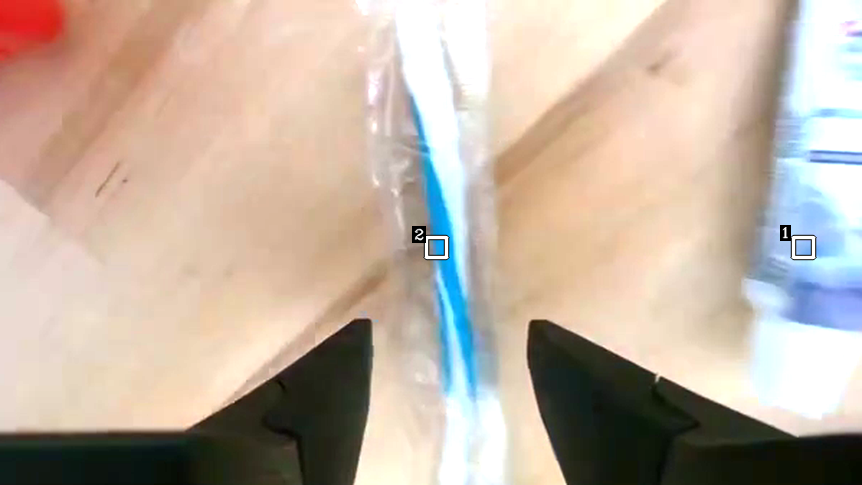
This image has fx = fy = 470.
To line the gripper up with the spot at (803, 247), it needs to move 0.07 m to the right.
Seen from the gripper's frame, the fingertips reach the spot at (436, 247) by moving 0.00 m to the left, 0.02 m up and 0.01 m forward.
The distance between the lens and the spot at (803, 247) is 0.10 m.
